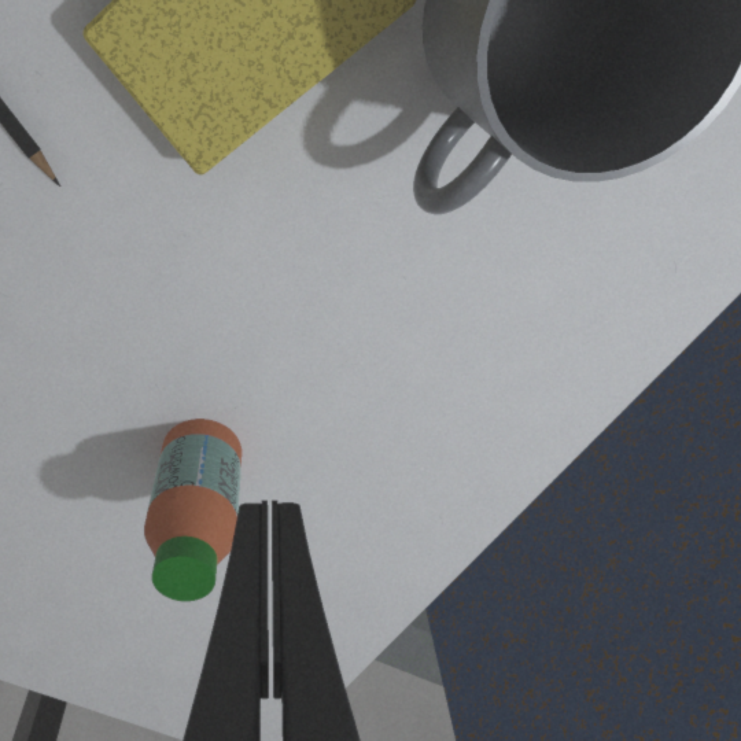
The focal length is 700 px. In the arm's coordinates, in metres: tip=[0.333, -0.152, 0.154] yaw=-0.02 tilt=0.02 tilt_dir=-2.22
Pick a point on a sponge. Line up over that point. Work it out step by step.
Sponge: at (228, 61)
Spot straight below the gripper: (272, 169)
Error right in the image ≈ -0.017 m
Error up in the image ≈ 0.050 m
Image right, in the arm's axes = (cos(yaw), sin(yaw)) = (cos(-0.02), sin(-0.02)) = (1.000, -0.020)
Image up, in the arm's axes = (-sin(yaw), cos(yaw)) = (0.020, 1.000)
Move = error right · image right + error up · image up = -0.017 · (1.000, -0.020) + 0.050 · (0.020, 1.000) = (-0.016, 0.050) m
Goal = tip + move = (0.333, -0.152) + (-0.016, 0.050) = (0.317, -0.102) m
Distance to move = √((-0.016)² + 0.050²) = 0.052 m
Lined up before moving (within 0.02 m)? 0.052 ≥ 0.02, so no
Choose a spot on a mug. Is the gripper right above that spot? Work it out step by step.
Mug: at (578, 84)
Spot straight below the gripper: (272, 169)
Error right in the image ≈ 0.132 m
Error up in the image ≈ 0.038 m
Image right, in the arm's axes = (cos(yaw), sin(yaw)) = (cos(-0.02), sin(-0.02)) = (1.000, -0.020)
Image up, in the arm's axes = (-sin(yaw), cos(yaw)) = (0.020, 1.000)
Move = error right · image right + error up · image up = 0.132 · (1.000, -0.020) + 0.038 · (0.020, 1.000) = (0.133, 0.035) m
Goal = tip + move = (0.333, -0.152) + (0.133, 0.035) = (0.466, -0.117) m
Distance to move = √(0.133² + 0.035²) = 0.138 m
Lined up (within 0.02 m)? 0.138 ≥ 0.02, so no
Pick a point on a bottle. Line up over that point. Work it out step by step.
Bottle: at (194, 508)
Spot straight below the gripper: (272, 169)
Error right in the image ≈ -0.037 m
Error up in the image ≈ -0.144 m
Image right, in the arm's axes = (cos(yaw), sin(yaw)) = (cos(-0.02), sin(-0.02)) = (1.000, -0.020)
Image up, in the arm's axes = (-sin(yaw), cos(yaw)) = (0.020, 1.000)
Move = error right · image right + error up · image up = -0.037 · (1.000, -0.020) + (-0.144) · (0.020, 1.000) = (-0.040, -0.143) m
Goal = tip + move = (0.333, -0.152) + (-0.040, -0.143) = (0.293, -0.295) m
Distance to move = √((-0.040)² + (-0.143)²) = 0.148 m
Lined up before moving (within 0.02 m)? 0.148 ≥ 0.02, so no
